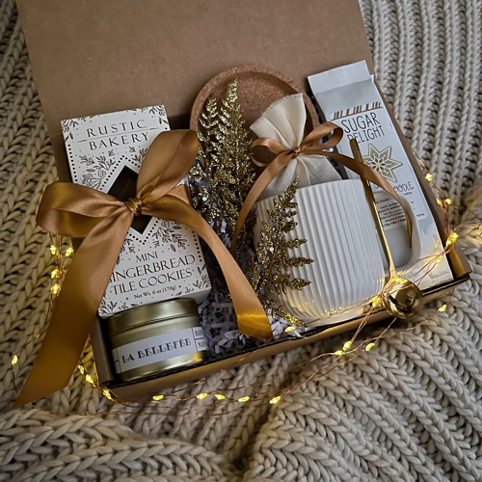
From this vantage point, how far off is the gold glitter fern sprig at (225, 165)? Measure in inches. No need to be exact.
The camera is 23 inches from the gold glitter fern sprig at (225, 165).
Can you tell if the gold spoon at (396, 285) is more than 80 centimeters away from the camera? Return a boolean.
False
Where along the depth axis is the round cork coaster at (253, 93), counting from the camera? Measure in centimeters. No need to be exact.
The round cork coaster at (253, 93) sits about 62 centimeters away.
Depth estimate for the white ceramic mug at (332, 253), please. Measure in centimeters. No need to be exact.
The camera is 54 centimeters from the white ceramic mug at (332, 253).
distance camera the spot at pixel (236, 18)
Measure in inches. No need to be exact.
Approximately 24 inches.
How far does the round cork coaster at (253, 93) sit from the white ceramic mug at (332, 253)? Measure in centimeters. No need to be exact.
The distance is about 16 centimeters.
